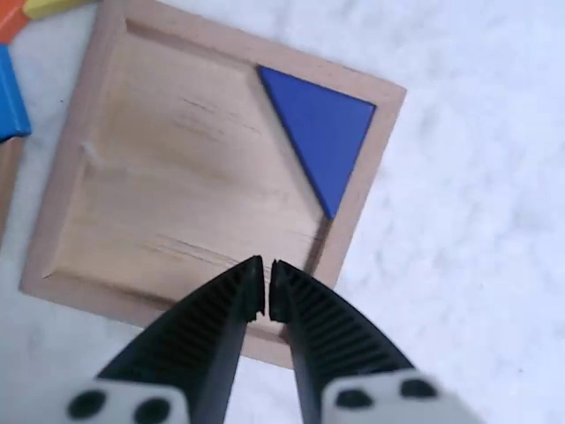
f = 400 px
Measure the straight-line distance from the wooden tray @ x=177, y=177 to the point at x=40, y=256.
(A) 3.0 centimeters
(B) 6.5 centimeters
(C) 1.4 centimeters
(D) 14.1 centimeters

B

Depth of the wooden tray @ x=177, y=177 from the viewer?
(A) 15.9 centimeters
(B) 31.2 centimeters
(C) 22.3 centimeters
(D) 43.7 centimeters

A

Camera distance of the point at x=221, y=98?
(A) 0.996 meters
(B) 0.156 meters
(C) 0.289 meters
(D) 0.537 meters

B

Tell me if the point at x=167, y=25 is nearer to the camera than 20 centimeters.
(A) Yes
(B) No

A

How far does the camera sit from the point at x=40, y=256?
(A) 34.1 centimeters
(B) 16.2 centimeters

B

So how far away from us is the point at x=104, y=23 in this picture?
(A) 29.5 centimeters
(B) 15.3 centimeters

B

